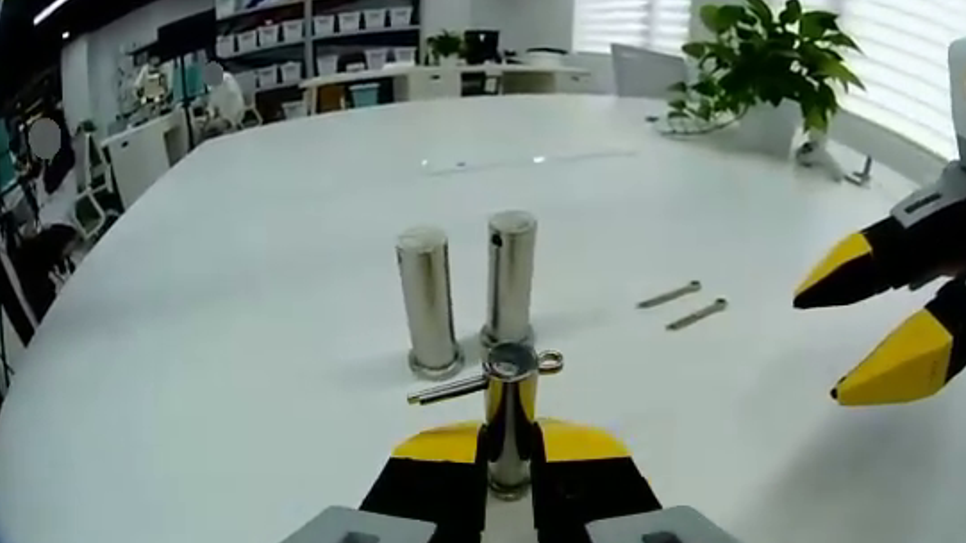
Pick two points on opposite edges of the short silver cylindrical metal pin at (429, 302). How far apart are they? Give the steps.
True size ≈ 1.8 cm
Endpoints: (406, 305), (450, 300)
Size in the image = √((450 - 406)² + (305 - 300)²) = 44 px
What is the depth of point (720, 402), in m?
0.14
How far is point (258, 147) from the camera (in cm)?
56.8
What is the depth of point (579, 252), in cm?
25.9
